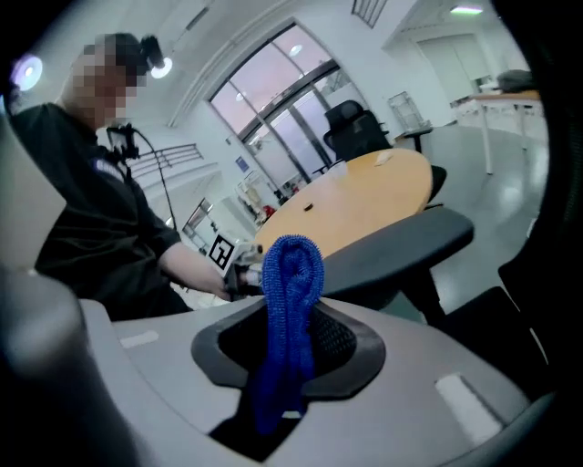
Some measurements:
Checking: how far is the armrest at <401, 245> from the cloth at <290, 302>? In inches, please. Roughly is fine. approximately 6 in
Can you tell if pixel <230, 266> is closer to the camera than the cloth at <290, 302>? no
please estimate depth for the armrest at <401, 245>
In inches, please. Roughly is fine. approximately 6 in
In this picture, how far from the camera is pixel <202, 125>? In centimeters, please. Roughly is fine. approximately 329 cm
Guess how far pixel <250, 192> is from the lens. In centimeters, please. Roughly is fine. approximately 397 cm
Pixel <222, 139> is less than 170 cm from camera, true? no
